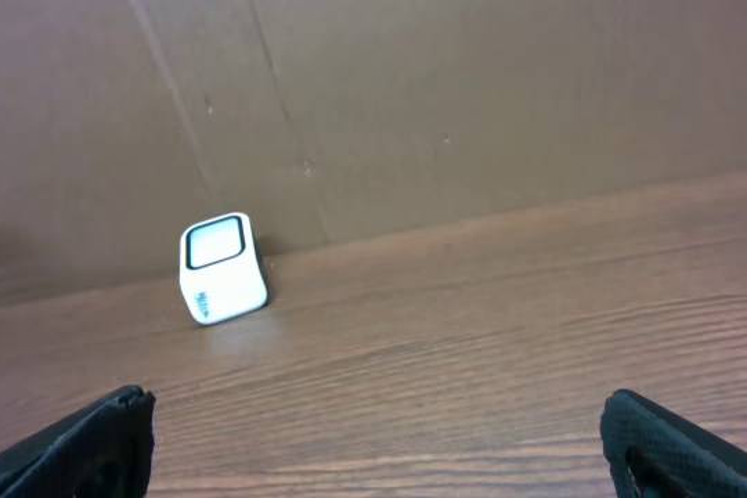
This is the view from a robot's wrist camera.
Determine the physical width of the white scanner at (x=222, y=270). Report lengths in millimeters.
93
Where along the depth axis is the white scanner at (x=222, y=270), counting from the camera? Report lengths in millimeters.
509
